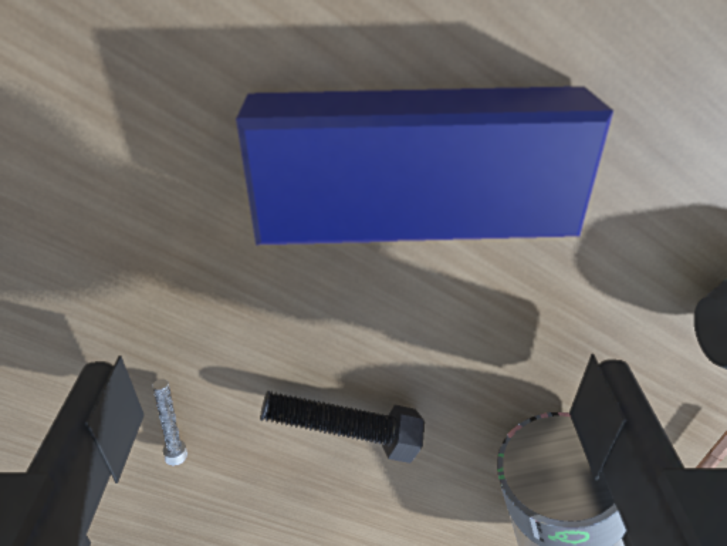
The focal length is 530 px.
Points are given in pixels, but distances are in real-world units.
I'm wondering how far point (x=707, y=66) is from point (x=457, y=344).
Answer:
0.077 meters.
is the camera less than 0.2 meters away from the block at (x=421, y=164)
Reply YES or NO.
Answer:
YES.
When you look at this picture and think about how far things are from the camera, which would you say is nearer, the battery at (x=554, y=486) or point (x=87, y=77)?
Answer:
Point (x=87, y=77).
